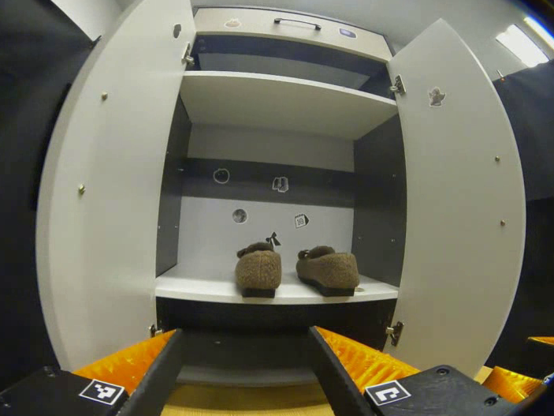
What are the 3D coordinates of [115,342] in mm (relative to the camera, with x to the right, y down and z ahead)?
(-172, 165, 194)

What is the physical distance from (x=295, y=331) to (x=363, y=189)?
462 millimetres

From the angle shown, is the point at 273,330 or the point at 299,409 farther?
the point at 273,330

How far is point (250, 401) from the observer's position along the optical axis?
39.8 cm

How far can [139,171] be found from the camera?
0.278 metres

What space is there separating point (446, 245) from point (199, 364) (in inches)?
20.52

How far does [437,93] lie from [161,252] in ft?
1.960

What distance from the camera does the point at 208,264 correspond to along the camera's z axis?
24.79 inches

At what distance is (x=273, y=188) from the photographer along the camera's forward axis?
2.152 ft

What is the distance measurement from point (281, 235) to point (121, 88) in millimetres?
545

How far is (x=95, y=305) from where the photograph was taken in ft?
0.553

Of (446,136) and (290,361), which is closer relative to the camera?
(446,136)

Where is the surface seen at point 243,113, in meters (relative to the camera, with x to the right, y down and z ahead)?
(-0.074, -0.258, 0.561)

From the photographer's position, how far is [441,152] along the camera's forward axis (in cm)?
33.2

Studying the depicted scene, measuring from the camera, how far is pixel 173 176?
502mm

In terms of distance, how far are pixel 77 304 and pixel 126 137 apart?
0.194 m

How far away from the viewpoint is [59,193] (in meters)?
0.124

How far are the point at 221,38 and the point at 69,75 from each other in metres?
0.431

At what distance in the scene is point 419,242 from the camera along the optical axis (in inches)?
15.01

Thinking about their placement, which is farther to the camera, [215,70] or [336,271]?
[215,70]

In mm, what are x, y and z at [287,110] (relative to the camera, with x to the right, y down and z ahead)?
(27, -253, 541)
